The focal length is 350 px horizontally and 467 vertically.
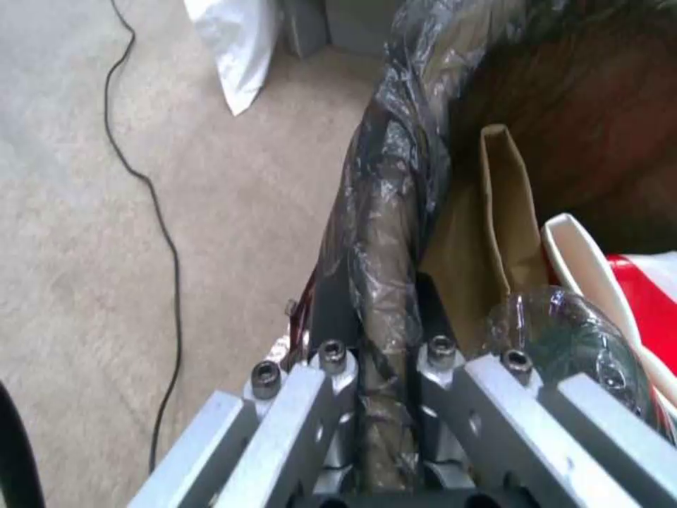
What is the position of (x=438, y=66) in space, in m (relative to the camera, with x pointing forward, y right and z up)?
(0.143, 0.043, 0.060)

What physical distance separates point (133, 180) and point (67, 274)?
0.619 feet

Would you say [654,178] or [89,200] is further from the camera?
[89,200]

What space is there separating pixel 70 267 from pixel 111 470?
0.32m

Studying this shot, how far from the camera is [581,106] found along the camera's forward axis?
0.18 meters

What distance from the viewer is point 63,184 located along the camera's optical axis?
0.73 meters

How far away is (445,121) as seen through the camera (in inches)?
5.50

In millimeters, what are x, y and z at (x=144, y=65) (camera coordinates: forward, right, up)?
(916, -518, 385)

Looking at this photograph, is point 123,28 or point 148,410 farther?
point 123,28

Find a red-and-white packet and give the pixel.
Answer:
(653, 296)

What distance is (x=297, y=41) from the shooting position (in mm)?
856

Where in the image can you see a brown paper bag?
(505, 212)

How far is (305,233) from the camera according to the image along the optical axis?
0.64 m

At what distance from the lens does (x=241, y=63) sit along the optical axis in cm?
78.6

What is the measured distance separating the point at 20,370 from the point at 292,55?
74.9cm

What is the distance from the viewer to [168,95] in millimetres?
849

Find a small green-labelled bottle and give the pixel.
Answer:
[564,339]

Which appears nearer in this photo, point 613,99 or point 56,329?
point 613,99

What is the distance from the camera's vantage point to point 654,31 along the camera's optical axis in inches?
6.10

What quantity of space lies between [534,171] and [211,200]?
1.995ft
